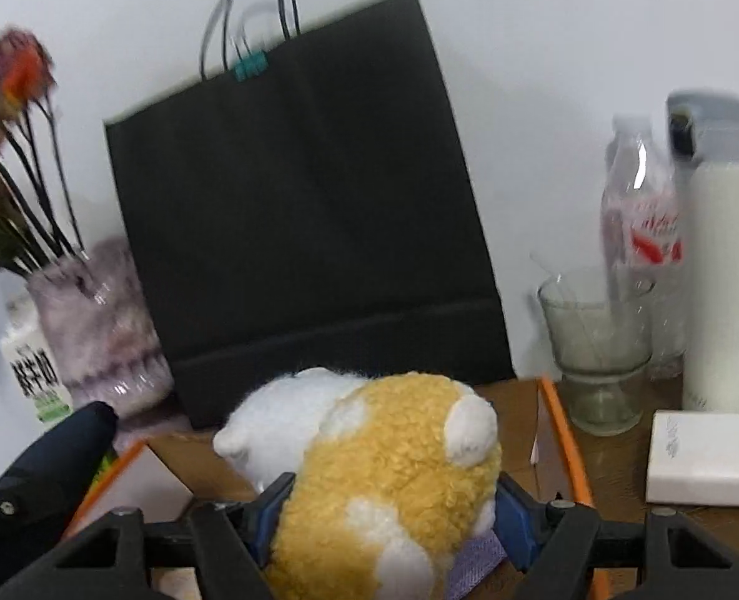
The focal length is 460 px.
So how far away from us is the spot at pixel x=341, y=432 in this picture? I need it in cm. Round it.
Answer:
From the lens, the spot at pixel x=341, y=432 is about 12 centimeters away.
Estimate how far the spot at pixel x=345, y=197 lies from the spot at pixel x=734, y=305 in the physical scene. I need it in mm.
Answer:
The spot at pixel x=734, y=305 and the spot at pixel x=345, y=197 sit about 256 millimeters from each other.
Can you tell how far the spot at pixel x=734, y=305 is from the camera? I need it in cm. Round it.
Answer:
The depth of the spot at pixel x=734, y=305 is 22 centimeters.
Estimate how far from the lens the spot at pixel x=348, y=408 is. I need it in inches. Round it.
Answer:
Along the camera's viewing axis, the spot at pixel x=348, y=408 is 5 inches out.
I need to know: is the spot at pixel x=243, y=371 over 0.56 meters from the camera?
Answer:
nope
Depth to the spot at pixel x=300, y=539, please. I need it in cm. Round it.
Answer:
The spot at pixel x=300, y=539 is at a depth of 10 centimeters.
